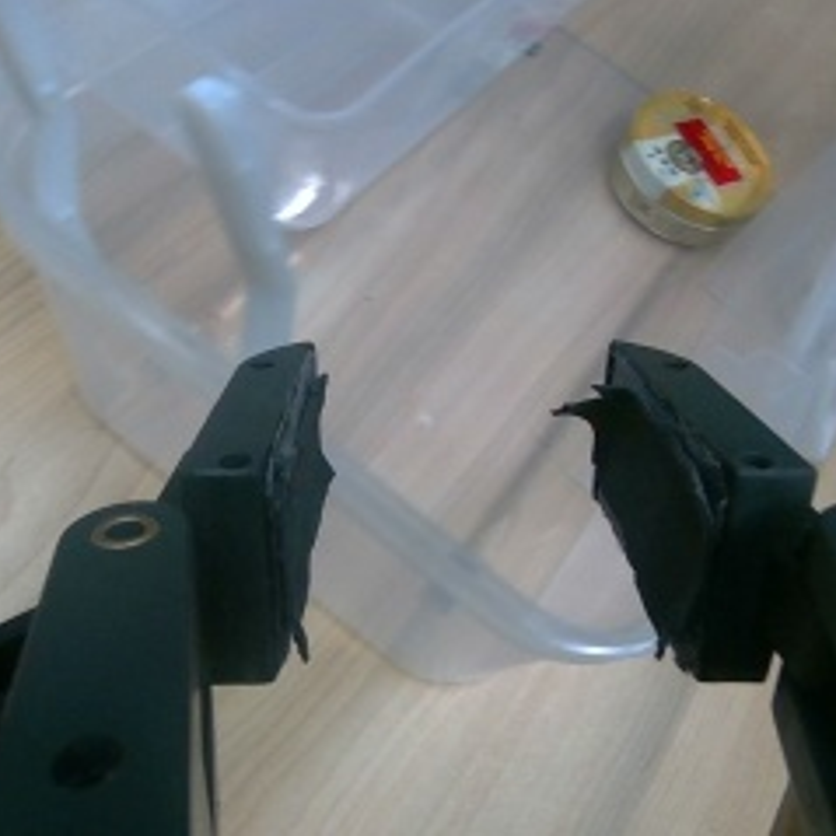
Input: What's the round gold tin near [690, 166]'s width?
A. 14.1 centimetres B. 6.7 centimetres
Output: B
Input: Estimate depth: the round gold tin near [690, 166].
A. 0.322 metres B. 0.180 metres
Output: A
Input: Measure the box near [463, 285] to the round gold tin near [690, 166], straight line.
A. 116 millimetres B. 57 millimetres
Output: A
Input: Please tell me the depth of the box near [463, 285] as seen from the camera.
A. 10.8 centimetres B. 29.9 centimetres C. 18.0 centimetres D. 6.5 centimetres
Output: B
